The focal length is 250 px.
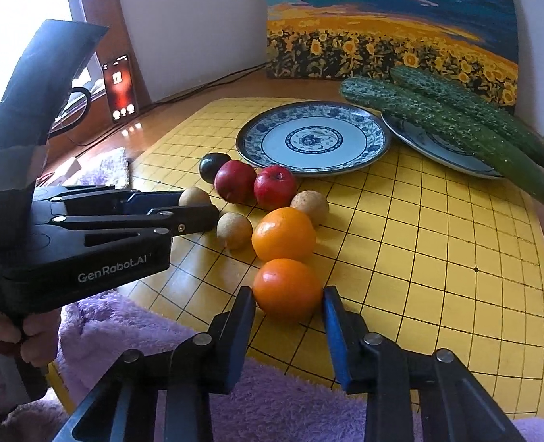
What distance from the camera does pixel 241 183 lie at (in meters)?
0.172

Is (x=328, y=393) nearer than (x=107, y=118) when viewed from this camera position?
Yes

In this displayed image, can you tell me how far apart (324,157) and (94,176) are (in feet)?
0.905

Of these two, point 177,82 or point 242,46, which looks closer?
point 242,46

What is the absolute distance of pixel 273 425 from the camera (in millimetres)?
76

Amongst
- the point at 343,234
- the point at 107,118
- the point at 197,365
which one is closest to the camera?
the point at 197,365

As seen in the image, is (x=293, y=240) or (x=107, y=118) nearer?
(x=293, y=240)

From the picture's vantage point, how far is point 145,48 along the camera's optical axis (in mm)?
404

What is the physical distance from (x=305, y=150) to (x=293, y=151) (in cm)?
1.1

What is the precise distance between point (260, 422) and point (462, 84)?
0.496 meters

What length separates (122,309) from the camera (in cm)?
12.4

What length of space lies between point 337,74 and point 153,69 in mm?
414

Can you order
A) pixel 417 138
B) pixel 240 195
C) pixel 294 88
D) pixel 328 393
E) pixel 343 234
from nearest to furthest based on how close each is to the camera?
pixel 328 393, pixel 343 234, pixel 240 195, pixel 417 138, pixel 294 88

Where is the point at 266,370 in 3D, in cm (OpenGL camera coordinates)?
(-0.4, -6.8, -9.7)

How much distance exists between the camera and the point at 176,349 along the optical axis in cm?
6.6

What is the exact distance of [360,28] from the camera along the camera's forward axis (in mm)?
309

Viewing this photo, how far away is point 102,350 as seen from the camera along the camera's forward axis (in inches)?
3.96

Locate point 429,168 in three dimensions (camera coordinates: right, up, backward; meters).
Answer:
(0.141, 0.048, -0.184)

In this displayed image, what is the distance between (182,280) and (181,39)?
0.546 m

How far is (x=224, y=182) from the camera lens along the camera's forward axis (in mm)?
174

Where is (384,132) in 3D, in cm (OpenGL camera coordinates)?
(10.5, 8.6, -20.4)

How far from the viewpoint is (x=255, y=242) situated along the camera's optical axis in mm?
132
